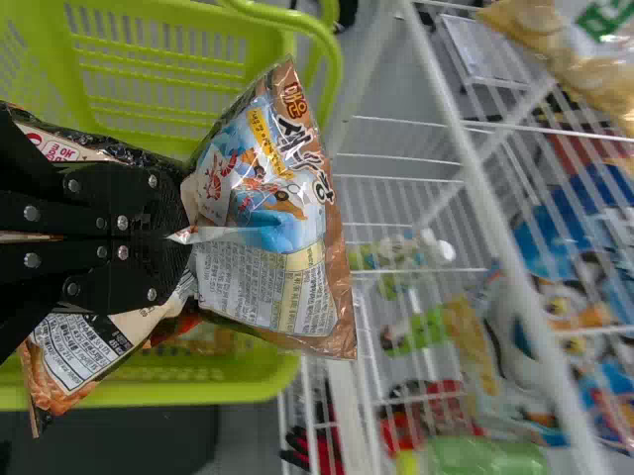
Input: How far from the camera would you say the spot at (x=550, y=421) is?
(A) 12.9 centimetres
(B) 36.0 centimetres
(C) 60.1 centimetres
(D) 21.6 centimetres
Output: B
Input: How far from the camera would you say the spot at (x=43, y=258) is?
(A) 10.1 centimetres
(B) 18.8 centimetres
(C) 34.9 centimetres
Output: A
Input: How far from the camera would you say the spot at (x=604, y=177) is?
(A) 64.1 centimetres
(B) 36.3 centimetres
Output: B
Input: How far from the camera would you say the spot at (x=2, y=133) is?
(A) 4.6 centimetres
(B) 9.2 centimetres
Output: B
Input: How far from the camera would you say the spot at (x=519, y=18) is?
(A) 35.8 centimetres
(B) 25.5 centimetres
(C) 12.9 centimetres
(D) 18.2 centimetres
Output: A
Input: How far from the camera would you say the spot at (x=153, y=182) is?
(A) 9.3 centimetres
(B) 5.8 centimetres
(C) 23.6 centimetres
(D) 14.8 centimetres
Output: D
